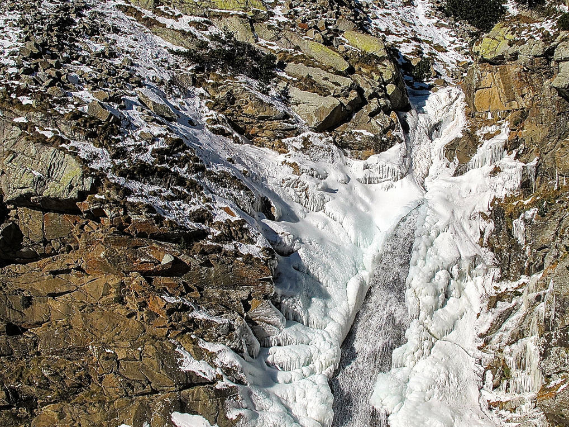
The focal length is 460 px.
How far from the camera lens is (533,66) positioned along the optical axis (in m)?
23.0

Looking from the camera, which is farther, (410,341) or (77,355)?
(410,341)

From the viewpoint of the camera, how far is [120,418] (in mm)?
13078

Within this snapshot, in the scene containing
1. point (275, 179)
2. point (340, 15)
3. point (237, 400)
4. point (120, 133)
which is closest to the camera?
point (237, 400)

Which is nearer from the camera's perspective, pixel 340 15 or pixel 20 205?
pixel 20 205

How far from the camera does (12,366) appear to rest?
13.5 metres

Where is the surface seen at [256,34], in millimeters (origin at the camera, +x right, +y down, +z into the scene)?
(-1603, -10317, 26734)

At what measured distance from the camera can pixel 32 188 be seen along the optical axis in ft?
47.6

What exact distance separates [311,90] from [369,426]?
52.7 ft

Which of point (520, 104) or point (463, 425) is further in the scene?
point (520, 104)

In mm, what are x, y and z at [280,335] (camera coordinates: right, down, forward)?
(-122, 4020, 15410)

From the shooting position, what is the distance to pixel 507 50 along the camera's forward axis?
24398 mm

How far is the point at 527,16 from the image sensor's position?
89.2ft

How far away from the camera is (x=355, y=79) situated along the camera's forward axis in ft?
81.3

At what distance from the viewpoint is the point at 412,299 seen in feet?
59.0

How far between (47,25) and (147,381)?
53.1 ft

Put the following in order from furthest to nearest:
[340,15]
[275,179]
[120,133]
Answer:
[340,15] → [275,179] → [120,133]

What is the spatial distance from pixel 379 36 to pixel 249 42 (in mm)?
10077

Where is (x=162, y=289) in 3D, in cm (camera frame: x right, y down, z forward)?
(-370, 233, 1447)

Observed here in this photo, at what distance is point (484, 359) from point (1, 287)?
16256mm

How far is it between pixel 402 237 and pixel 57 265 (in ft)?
42.5

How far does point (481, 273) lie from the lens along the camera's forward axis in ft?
62.9

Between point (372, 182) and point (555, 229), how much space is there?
815cm
